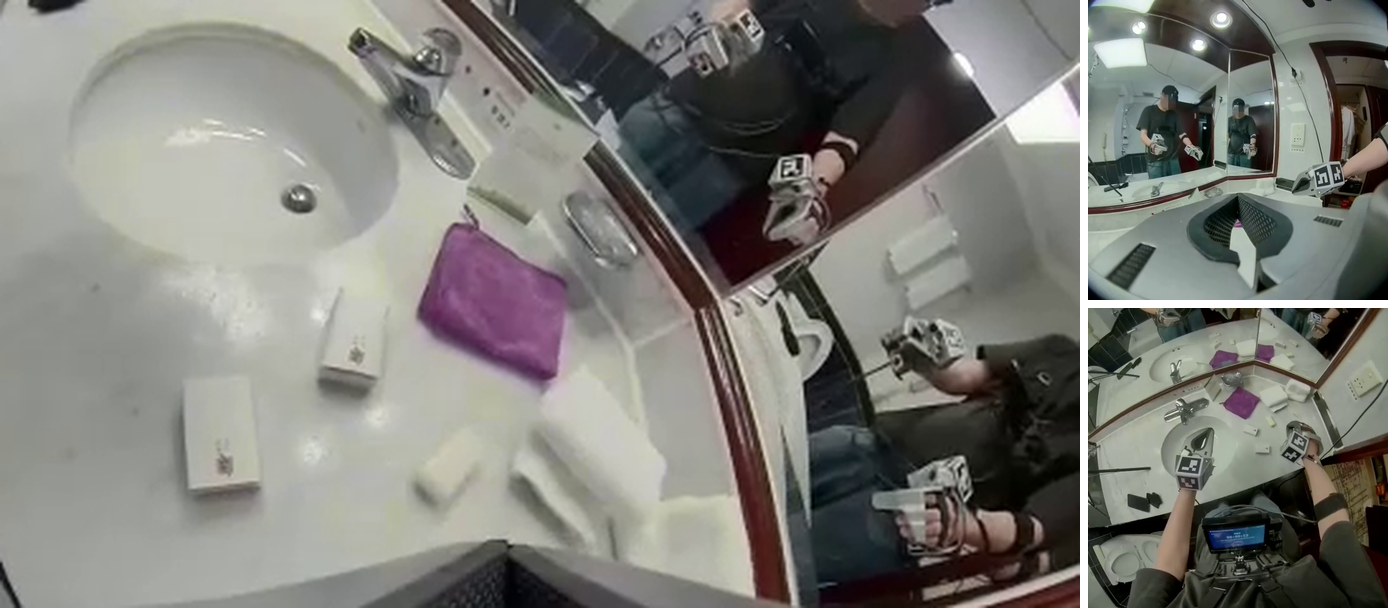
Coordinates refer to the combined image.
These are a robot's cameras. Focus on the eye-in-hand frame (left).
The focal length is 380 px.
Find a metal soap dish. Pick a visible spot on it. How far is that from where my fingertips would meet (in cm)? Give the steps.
Where the fingertips would meet: pixel (487, 526), depth ~ 10.7 cm
Metal soap dish: pixel (589, 228), depth ~ 41.0 cm
Forward = object depth - fingertip depth = 41.0 - 10.7 = 30.3 cm
Right of the fingertips ~ 9.4 cm
Down from the fingertips ~ -18.5 cm
Straight-line distance = sqrt(forward**2 + right**2 + down**2) = sqrt(30.3**2 + 9.4**2 + (-18.5)**2) = 36.7 cm
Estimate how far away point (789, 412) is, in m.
0.811
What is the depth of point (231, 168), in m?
0.423
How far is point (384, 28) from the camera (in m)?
0.533
